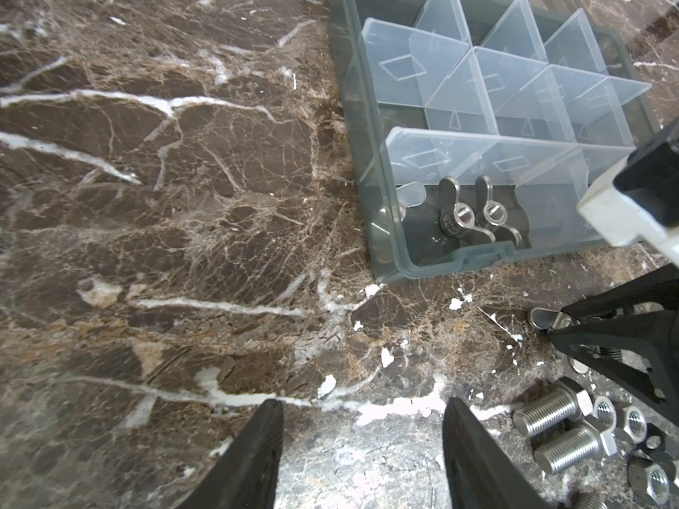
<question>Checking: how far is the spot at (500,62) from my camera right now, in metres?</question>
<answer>Roughly 0.189 m</answer>
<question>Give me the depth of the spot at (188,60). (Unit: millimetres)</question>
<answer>Roughly 184 mm</answer>
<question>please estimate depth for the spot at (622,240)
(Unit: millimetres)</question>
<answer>Roughly 122 mm</answer>
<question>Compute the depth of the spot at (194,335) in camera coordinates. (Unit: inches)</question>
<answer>Roughly 5.9 in</answer>
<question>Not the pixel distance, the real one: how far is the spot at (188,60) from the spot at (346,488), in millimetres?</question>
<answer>Roughly 250 mm</answer>
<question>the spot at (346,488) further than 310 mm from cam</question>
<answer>No</answer>
